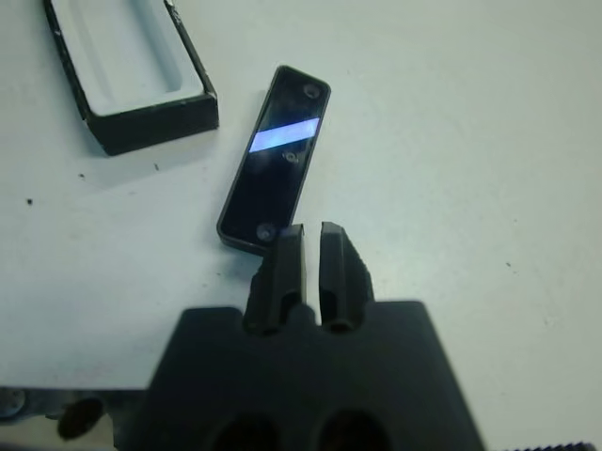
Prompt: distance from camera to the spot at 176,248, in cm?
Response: 11.5 centimeters.

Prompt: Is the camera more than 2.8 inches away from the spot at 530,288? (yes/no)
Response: Yes.

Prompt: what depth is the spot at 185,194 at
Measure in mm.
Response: 122 millimeters.

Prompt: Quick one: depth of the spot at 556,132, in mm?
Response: 201 millimeters.

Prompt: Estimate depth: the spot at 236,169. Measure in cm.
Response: 13.1 centimeters.

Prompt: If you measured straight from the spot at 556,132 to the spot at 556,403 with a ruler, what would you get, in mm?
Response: 183 millimeters.

